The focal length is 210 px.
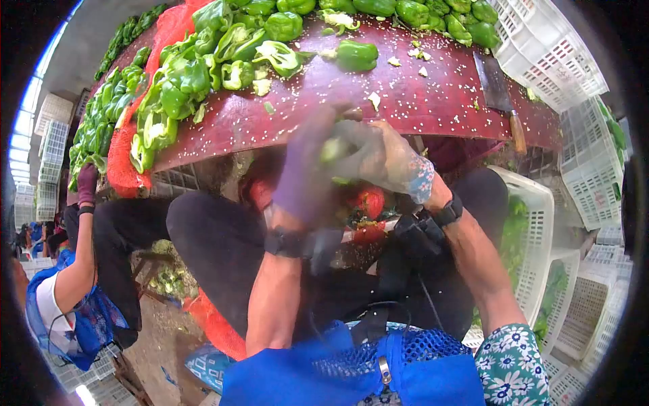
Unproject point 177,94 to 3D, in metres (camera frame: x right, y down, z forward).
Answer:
(-0.285, -0.222, 0.292)

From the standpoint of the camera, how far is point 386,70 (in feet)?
1.050

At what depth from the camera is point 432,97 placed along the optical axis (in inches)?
12.18

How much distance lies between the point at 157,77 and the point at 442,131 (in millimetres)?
678

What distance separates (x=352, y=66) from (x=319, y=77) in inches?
2.60

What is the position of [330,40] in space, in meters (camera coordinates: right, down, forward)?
(0.020, -0.357, 0.339)

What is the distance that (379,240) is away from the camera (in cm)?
36.3

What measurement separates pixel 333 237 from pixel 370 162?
0.106 m

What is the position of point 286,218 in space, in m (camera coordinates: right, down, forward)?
(-0.041, 0.013, 0.245)

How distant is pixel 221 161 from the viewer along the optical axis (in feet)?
2.305

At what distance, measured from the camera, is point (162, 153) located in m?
0.370

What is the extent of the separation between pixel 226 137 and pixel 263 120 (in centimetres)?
8.1

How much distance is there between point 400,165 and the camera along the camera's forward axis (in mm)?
206

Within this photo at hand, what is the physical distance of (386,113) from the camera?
1.043 feet

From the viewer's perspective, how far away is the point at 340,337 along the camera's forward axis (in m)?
0.274

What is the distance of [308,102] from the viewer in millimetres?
338
